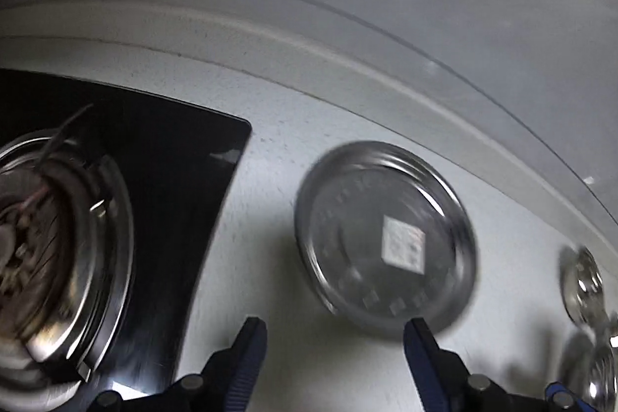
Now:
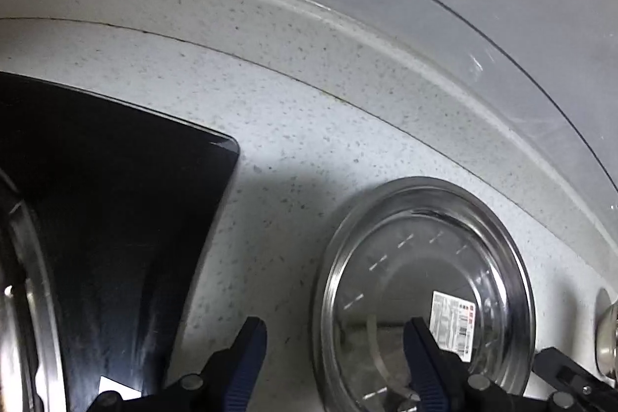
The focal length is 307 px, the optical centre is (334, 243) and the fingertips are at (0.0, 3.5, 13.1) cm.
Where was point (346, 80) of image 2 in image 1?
[319, 84]
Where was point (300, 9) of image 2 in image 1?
[287, 40]
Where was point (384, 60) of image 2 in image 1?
[343, 69]
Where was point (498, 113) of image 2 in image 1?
[426, 94]
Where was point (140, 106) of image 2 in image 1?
[184, 101]
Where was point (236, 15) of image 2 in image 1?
[244, 44]
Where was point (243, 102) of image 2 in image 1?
[252, 101]
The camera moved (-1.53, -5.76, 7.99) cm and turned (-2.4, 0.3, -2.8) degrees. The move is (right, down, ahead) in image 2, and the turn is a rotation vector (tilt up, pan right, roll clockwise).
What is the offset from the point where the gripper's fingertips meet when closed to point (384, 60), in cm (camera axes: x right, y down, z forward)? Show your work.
Match in image 1: (343, 69)
Lens distortion: too large to triangulate
Estimated depth ~ 15.1 cm
Right of the camera ~ 2.9 cm
Down from the camera ~ -10.5 cm
Offset = (right, down, depth) - fingertips = (2.9, -10.5, 15.1) - (0.0, 3.5, 13.1) = (2.9, -14.0, 2.0) cm
Between the fingers? no
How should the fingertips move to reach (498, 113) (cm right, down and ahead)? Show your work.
Match in image 1: (426, 94)
Lens distortion: too large to triangulate
Estimated depth ~ 17.1 cm
Right of the camera ~ 11.0 cm
Down from the camera ~ -8.7 cm
Offset = (right, down, depth) - fingertips = (11.0, -8.7, 17.1) - (0.0, 3.5, 13.1) = (11.0, -12.2, 4.0) cm
Between the fingers? no
